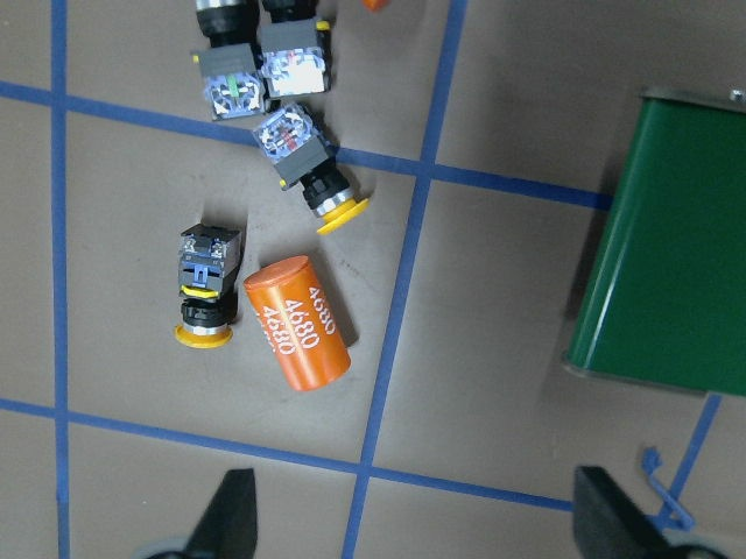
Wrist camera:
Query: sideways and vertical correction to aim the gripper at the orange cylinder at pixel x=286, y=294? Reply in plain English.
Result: 6.9 cm to the left and 3.1 cm up in the gripper's own frame.
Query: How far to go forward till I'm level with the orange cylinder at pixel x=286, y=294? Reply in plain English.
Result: The orange cylinder at pixel x=286, y=294 is 18.0 cm ahead.
